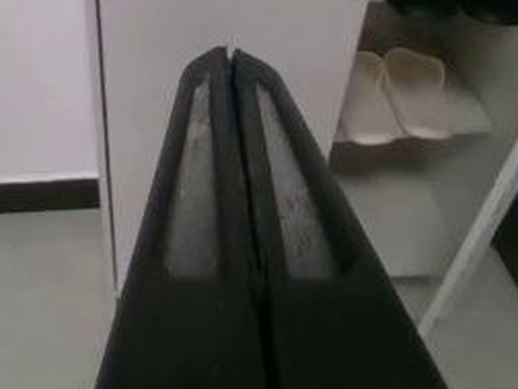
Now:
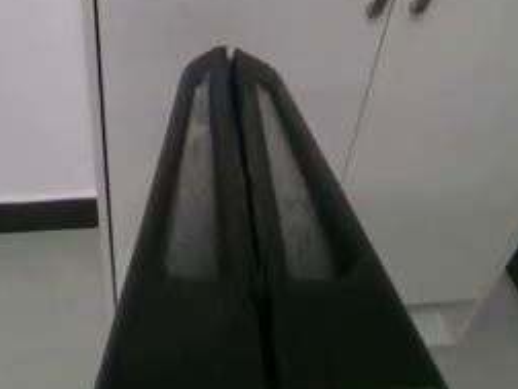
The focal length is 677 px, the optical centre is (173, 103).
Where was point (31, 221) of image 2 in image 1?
[34, 201]
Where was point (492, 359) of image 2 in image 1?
[480, 332]
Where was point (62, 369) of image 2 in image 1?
[64, 341]
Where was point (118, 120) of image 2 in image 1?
[117, 88]
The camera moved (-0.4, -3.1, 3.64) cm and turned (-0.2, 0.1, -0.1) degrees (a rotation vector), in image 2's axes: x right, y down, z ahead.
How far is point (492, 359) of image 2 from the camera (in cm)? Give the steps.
In image 1: (480, 332)
Lens distortion: small
Corrected for the turn = (480, 332) rotated by (0.2, -0.1, 0.1) degrees = (478, 330)
Disparity in y = 330 - 359 = -29 px
Pixels from centre = 330 - 103 = 227 px
Depth = (focal length * move down - pixels from centre * move ahead) / disparity = (677 * (-3.1) - 227 * 3.64) / (-29) = (-2098.7 - 826.28) / (-29) = -2924.98 / (-29) = 100.9 cm
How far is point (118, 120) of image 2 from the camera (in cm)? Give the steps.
In image 1: (117, 88)
Lens distortion: small
Corrected for the turn = (117, 88) rotated by (0.2, -0.1, 0.1) degrees = (116, 86)
Disparity in y = 86 - 120 = -34 px
Pixels from centre = 86 - 103 = -17 px
Depth = (focal length * move down - pixels from centre * move ahead) / disparity = (677 * (-3.1) - (-17) * 3.64) / (-34) = (-2098.7 - (-61.88)) / (-34) = -2036.82 / (-34) = 59.9 cm
